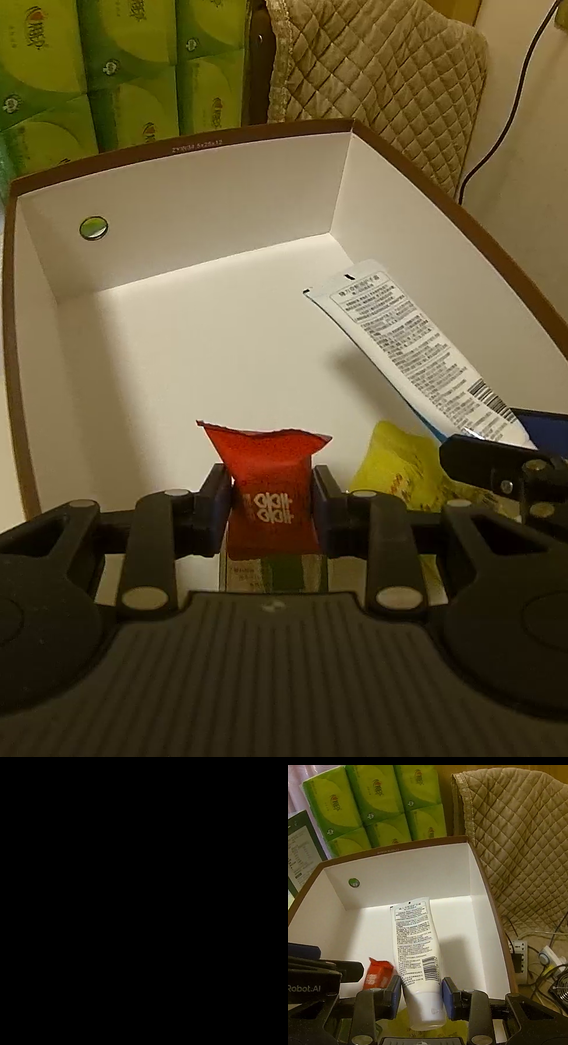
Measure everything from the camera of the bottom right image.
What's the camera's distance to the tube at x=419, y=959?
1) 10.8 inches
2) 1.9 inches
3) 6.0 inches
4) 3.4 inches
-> 3) 6.0 inches
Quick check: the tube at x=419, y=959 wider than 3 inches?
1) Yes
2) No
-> 2) No
